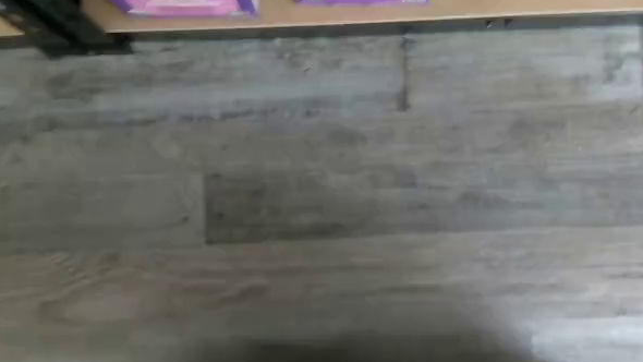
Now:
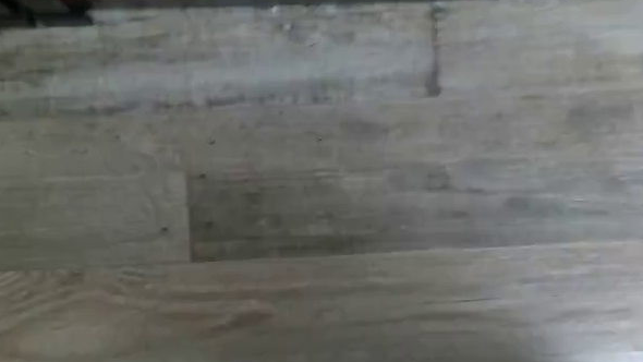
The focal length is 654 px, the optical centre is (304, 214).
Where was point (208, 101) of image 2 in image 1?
[223, 115]
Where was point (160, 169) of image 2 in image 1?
[183, 169]
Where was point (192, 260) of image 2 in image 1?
[206, 243]
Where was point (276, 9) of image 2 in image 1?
[278, 41]
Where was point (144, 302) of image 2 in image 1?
[168, 277]
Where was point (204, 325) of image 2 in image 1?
[216, 296]
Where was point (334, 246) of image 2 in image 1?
[322, 232]
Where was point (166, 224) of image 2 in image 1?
[186, 214]
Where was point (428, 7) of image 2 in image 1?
[401, 39]
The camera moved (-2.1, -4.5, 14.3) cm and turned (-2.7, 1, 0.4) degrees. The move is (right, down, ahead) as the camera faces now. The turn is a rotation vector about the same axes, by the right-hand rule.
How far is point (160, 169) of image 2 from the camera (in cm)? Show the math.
In image 1: (183, 169)
Lens distortion: small
With the camera's turn undone = (183, 169) rotated by (2.7, -1, -0.4) degrees = (170, 139)
Parallax in y = 139 - 169 = -30 px
Pixels from centre = 139 - 214 = -75 px
Depth = (focal length * move down - pixels from centre * move ahead) / parallax = (654 * (-4.5) - (-75) * 14.3) / (-30) = (-2943 - (-1072.5)) / (-30) = -1870.5 / (-30) = 62.4 cm
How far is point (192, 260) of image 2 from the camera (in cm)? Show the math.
In image 1: (206, 243)
Lens distortion: small
With the camera's turn undone = (206, 243) rotated by (2.7, -1, -0.4) degrees = (194, 213)
Parallax in y = 213 - 260 = -47 px
Pixels from centre = 213 - 214 = -1 px
Depth = (focal length * move down - pixels from centre * move ahead) / parallax = (654 * (-4.5) - (-1) * 14.3) / (-47) = (-2943 - (-14.3)) / (-47) = -2928.7 / (-47) = 62.3 cm
